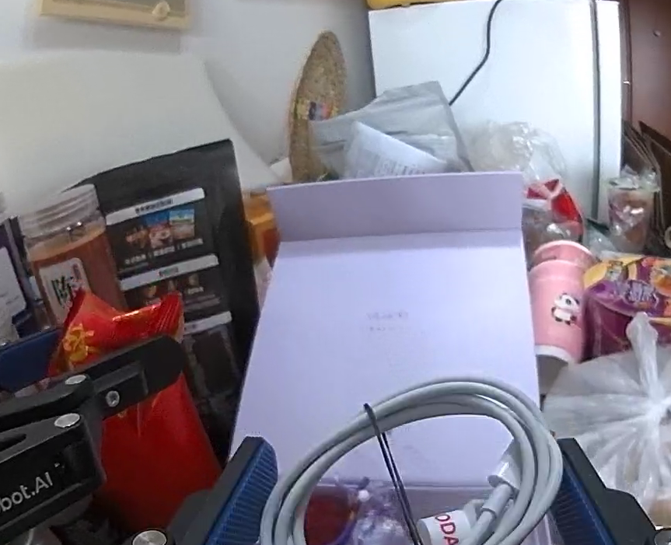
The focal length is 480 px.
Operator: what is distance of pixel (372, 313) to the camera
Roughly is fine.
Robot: Roughly 15 inches from the viewpoint.
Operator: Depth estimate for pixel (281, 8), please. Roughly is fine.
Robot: Estimated at 31 inches.
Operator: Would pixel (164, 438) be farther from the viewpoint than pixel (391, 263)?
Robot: No.
